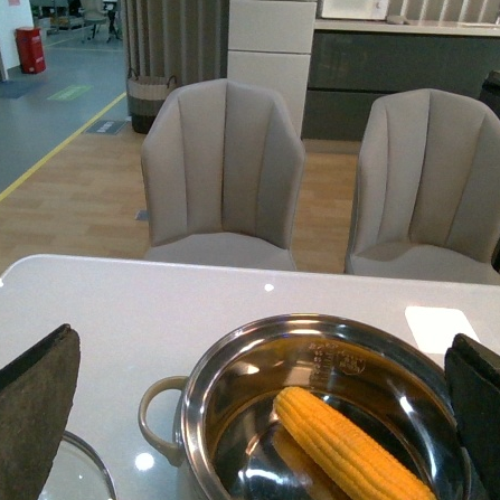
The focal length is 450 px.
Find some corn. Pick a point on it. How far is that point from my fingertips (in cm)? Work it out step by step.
Where the fingertips would meet: at (258, 344), depth ≈ 10.2 cm
Corn: at (349, 451), depth ≈ 38.3 cm
Forward = object depth - fingertip depth = 38.3 - 10.2 = 28.1 cm
Right of the fingertips ≈ 10.3 cm
Down from the fingertips ≈ 15.2 cm
Distance = sqrt(forward^2 + right^2 + down^2) = sqrt(28.1^2 + 10.3^2 + 15.2^2) = 33.6 cm
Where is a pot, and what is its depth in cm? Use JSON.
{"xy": [196, 415], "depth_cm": 36.2}
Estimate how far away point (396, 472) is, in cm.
36.6
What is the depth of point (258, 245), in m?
1.420
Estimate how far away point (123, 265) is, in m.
0.793
